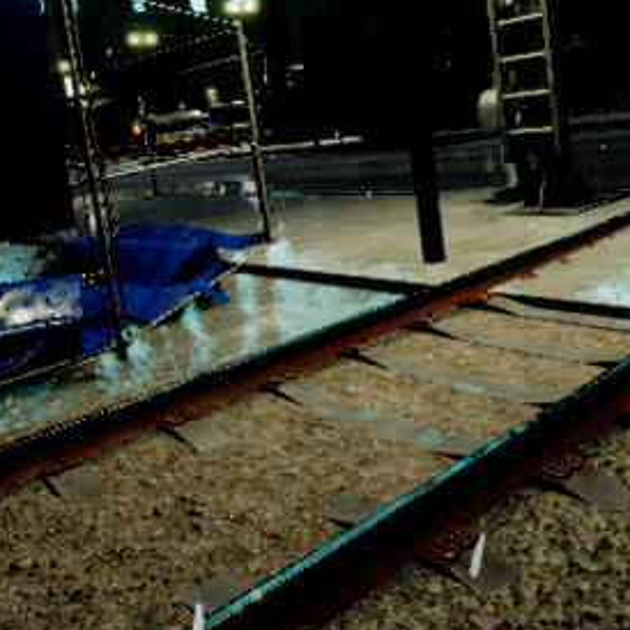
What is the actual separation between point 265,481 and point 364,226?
7.28m

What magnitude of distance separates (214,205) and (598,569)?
563 inches

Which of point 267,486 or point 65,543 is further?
point 267,486

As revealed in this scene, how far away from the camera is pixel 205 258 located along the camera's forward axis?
9302mm

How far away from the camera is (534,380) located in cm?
459

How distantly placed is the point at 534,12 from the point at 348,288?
177 inches

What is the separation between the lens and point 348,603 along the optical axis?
2.71m

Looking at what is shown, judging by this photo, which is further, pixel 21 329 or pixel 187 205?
pixel 187 205

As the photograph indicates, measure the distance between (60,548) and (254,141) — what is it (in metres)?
7.40

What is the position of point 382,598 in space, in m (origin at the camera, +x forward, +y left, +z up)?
(2.78, -0.24, -0.97)

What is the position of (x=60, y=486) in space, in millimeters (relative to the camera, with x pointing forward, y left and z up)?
(3956, 1279, -830)

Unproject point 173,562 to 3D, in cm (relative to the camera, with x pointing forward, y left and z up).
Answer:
(322, 57, -98)

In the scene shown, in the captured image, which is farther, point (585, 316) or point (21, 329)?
point (21, 329)

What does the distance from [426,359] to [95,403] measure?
240cm

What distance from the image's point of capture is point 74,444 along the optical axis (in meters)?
4.27

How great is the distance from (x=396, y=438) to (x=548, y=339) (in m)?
1.83

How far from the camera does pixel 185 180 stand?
30.2 metres

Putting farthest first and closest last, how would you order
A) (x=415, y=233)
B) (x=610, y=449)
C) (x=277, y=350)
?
1. (x=415, y=233)
2. (x=277, y=350)
3. (x=610, y=449)

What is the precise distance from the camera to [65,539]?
3.53m

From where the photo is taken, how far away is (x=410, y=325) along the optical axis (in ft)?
19.3

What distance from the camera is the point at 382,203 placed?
1285cm

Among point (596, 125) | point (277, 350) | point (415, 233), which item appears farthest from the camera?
point (596, 125)

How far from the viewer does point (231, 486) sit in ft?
12.4
